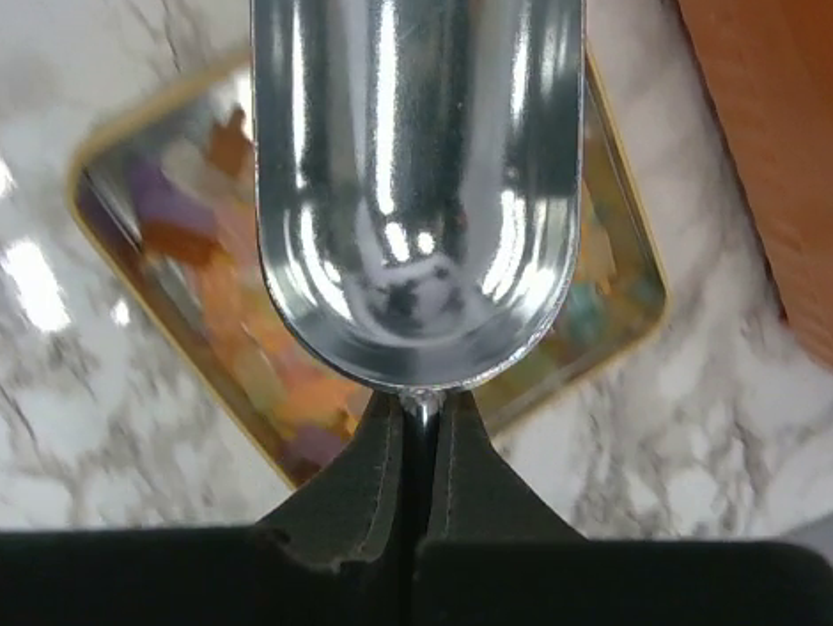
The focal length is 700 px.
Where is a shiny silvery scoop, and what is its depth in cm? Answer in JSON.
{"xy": [420, 6], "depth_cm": 11.5}
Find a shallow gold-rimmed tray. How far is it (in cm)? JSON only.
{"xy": [160, 188], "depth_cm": 26.0}
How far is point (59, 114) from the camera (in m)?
0.25
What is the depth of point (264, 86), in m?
0.12
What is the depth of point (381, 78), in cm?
11.7
